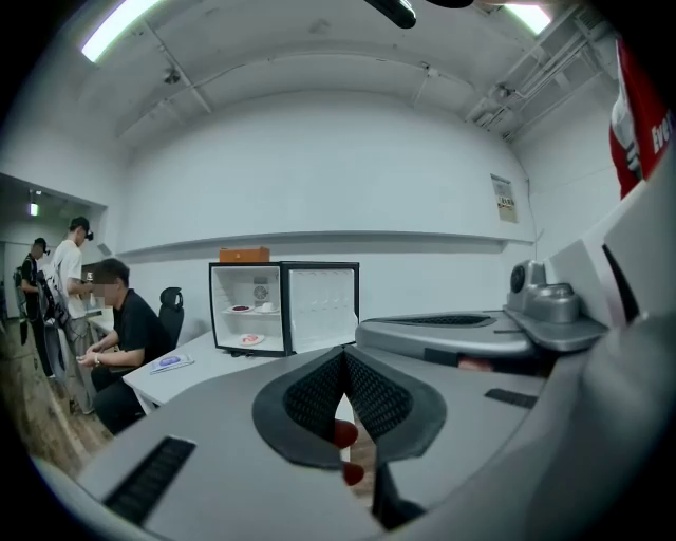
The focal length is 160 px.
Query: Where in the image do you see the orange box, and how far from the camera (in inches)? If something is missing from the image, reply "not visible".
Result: (243, 256), 29.3 in
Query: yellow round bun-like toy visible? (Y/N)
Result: N
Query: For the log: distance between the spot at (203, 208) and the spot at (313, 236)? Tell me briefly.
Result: 41.7 in or so.
